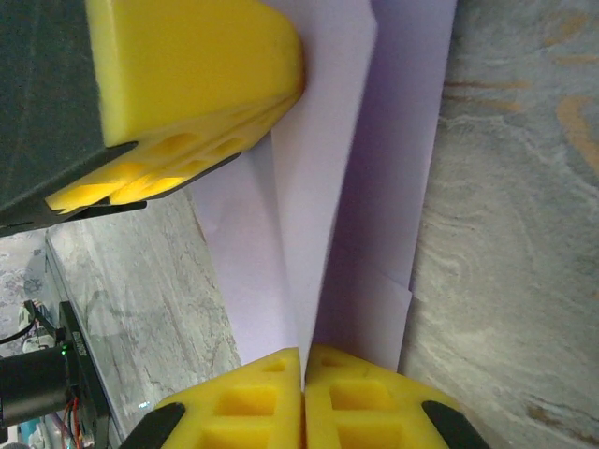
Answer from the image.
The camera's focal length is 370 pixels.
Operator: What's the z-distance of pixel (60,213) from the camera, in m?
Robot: 0.086 meters
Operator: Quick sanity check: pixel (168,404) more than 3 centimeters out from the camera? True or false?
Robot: True
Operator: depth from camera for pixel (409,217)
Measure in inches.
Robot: 3.0 inches
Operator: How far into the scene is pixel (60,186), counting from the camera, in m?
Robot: 0.068 meters
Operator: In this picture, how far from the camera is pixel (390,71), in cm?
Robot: 7.7 centimeters
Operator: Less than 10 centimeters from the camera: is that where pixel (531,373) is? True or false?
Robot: True
